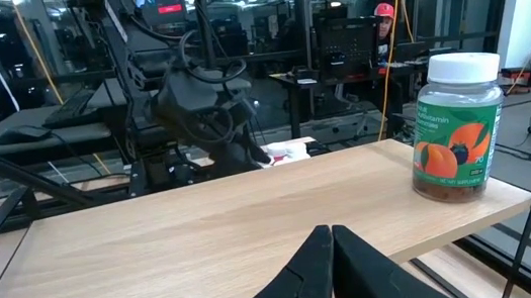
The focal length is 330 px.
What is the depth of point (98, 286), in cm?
21.6
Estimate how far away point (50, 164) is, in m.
0.911
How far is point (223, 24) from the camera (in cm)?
327.2
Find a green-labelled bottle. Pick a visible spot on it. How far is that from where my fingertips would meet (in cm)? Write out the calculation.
Where the fingertips would meet: at (336, 238), depth ≈ 10.9 cm
Green-labelled bottle: at (458, 127), depth ≈ 25.6 cm
Ahead = object depth - fingertip depth = 25.6 - 10.9 = 14.7 cm
Right of the fingertips ≈ 11.0 cm
Down from the fingertips ≈ -6.1 cm
Distance = sqrt(ahead^2 + right^2 + down^2) = sqrt(14.7^2 + 11.0^2 + (-6.1)^2) = 19.3 cm
